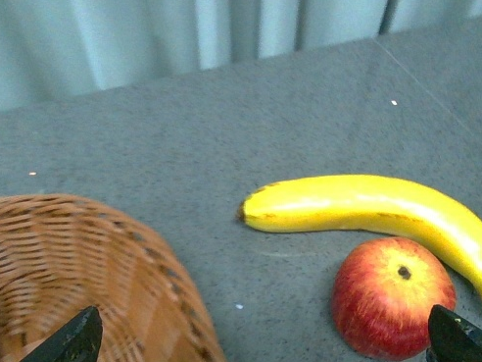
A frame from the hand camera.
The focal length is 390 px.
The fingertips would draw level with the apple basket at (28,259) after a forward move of 5.7 in.
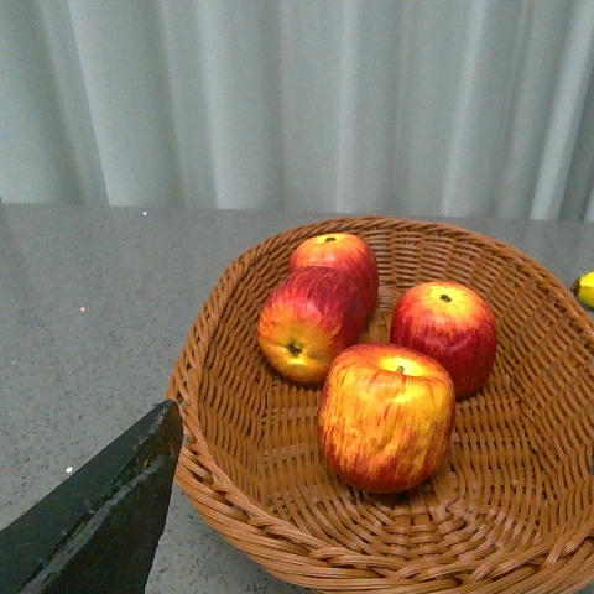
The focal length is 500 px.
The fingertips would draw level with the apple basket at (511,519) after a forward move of 3.0 in.
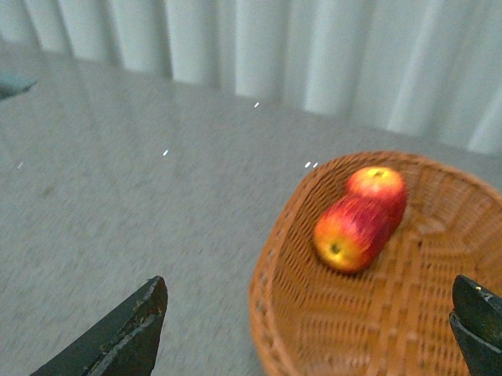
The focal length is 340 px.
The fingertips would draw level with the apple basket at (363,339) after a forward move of 4.5 in.
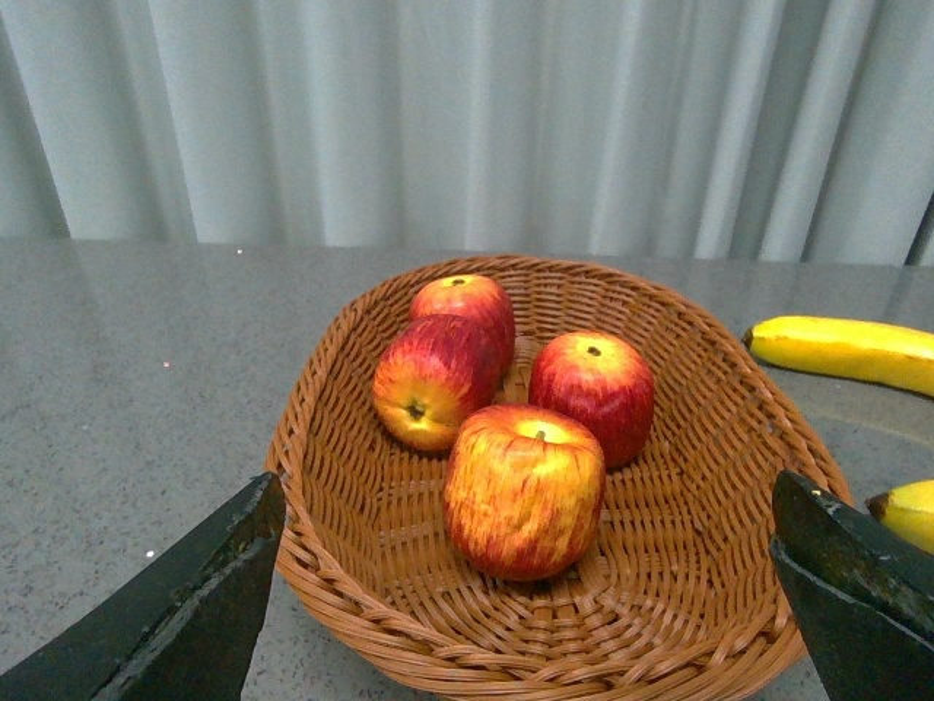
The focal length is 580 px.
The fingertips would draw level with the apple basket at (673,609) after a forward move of 3.1 in.
